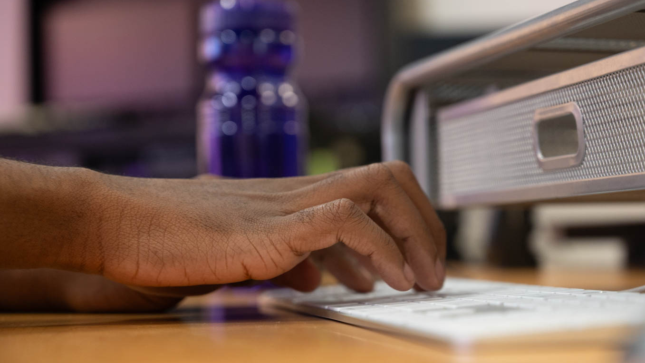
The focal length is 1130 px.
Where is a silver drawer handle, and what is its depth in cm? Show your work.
Location: (558, 136)
Endpoints: (557, 168), (560, 104)
Span in the image = sqrt((560 - 557)^2 + (168 - 104)^2) = 64 px
True span ≈ 3.6 cm
Depth = focal length * true span / span in the image = 1130 * 3.6 / 64 = 63.6 cm
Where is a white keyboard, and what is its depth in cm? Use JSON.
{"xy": [474, 309], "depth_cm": 48.6}
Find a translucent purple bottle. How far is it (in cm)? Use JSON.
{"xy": [249, 87], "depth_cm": 92.6}
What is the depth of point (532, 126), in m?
0.649
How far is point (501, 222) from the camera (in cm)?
104.3
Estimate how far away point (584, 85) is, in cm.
60.3
